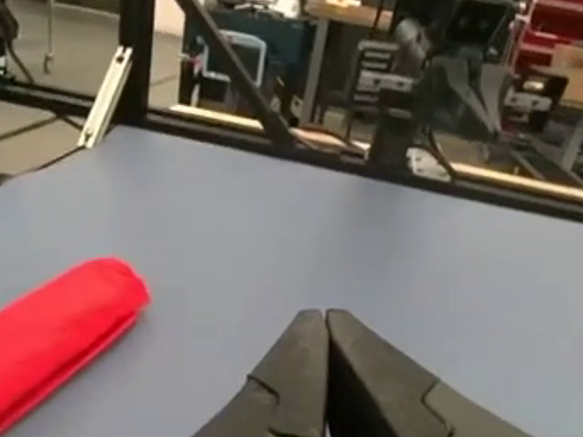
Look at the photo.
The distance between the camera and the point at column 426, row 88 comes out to 45.3 cm.
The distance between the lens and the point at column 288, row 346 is 8.8 cm.
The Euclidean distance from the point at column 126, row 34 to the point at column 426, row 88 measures 45.1 cm.
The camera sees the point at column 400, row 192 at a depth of 70.0 cm.
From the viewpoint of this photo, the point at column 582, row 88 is 326.3 cm away.
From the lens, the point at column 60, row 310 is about 31.4 cm away.
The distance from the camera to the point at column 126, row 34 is 73.2 cm.
